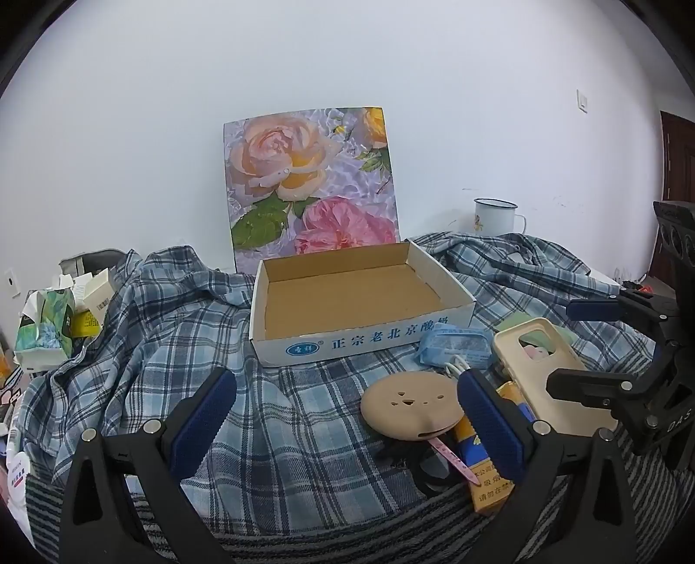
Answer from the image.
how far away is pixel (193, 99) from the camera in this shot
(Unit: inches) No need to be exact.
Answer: around 14 in
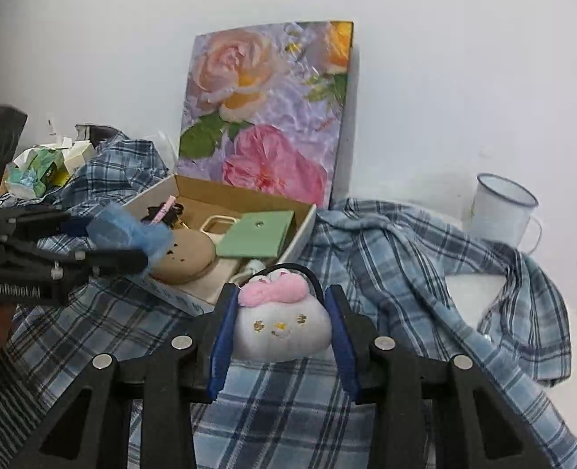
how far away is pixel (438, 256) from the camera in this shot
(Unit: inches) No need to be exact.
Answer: around 12 in
